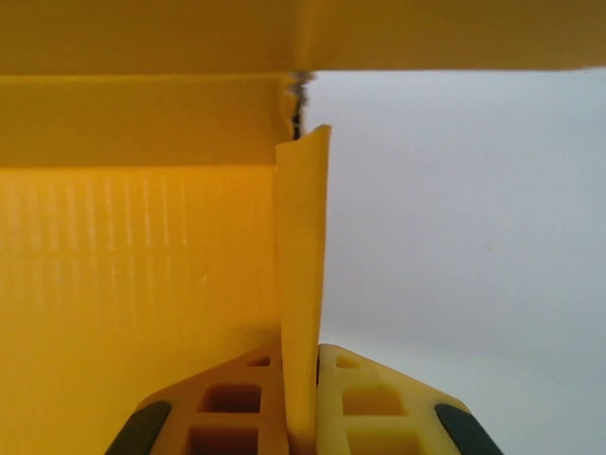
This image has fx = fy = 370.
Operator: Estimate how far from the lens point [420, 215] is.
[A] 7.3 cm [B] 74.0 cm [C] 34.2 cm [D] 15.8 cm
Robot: [C]
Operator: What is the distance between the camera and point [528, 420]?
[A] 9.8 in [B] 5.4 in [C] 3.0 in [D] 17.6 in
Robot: [A]
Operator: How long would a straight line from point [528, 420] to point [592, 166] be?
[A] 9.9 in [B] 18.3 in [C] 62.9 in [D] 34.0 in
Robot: [A]
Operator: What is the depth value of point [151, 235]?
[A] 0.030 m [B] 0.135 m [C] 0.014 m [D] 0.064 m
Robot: [B]
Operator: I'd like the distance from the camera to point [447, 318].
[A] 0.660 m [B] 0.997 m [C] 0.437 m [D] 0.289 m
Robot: [D]
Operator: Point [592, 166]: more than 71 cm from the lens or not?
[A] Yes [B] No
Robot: [B]
